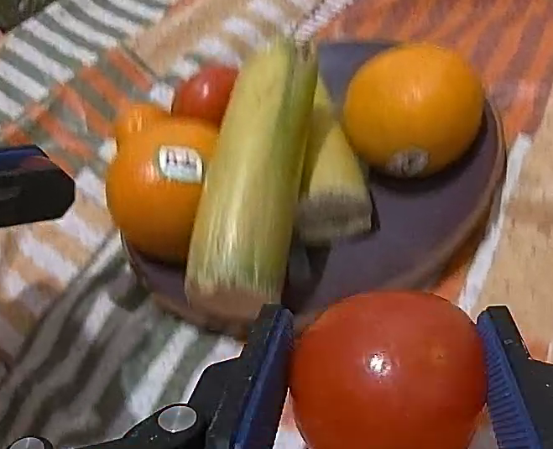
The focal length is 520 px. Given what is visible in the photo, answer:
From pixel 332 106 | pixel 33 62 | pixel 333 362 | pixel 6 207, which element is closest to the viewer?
pixel 333 362

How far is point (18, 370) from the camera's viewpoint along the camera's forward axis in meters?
0.229

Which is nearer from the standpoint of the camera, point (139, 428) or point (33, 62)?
point (139, 428)

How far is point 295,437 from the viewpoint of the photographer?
0.565 feet

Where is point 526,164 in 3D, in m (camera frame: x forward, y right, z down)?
(0.209, 0.110, -0.026)

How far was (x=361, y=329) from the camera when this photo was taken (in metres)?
0.105

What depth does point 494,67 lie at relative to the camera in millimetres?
265

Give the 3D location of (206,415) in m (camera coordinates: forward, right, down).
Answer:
(0.085, -0.013, 0.033)

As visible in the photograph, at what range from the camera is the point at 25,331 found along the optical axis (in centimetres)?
24.5

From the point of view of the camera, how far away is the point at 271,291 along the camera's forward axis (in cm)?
17.5

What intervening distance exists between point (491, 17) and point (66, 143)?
30.8 cm

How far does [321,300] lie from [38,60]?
36.2 cm

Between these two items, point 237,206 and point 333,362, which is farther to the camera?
point 237,206

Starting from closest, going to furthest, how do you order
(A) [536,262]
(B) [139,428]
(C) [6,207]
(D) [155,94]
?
1. (B) [139,428]
2. (C) [6,207]
3. (A) [536,262]
4. (D) [155,94]

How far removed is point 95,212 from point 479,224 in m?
0.204

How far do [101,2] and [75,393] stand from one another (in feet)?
1.221

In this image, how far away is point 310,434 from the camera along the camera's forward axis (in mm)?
107

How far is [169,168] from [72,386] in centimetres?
10.7

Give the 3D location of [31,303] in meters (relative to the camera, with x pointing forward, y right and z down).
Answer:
(0.255, -0.133, 0.043)

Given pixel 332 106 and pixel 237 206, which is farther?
pixel 332 106

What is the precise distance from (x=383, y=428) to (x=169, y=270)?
0.516 ft

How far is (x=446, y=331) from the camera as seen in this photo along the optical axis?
10.0cm

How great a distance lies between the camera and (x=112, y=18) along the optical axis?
440 millimetres
